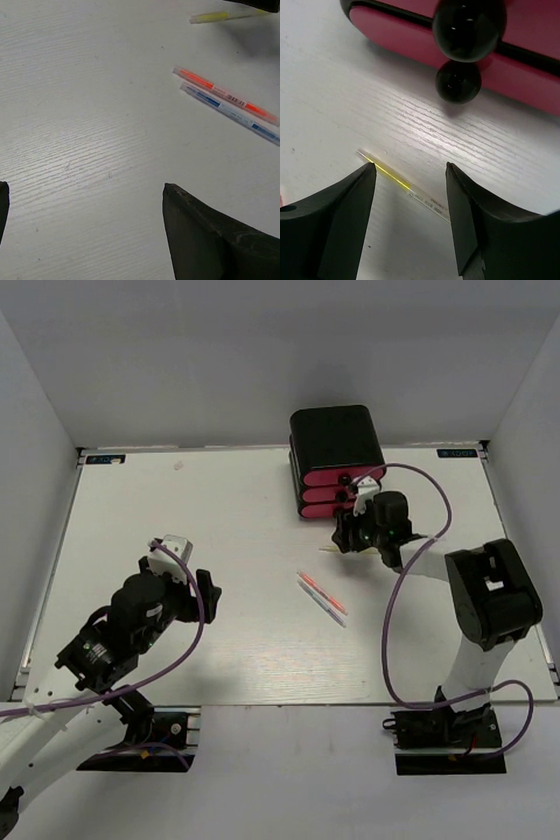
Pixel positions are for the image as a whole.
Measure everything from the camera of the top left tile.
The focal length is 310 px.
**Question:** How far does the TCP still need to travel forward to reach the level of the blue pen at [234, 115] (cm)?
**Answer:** 20.1 cm.

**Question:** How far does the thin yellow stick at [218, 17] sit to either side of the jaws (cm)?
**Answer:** 17.5 cm right.

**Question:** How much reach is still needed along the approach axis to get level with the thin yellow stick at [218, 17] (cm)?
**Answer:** 34.1 cm.

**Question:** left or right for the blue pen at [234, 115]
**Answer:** Right.

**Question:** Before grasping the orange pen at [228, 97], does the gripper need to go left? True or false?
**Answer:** False.

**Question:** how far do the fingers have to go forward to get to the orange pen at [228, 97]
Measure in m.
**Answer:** 0.226 m.

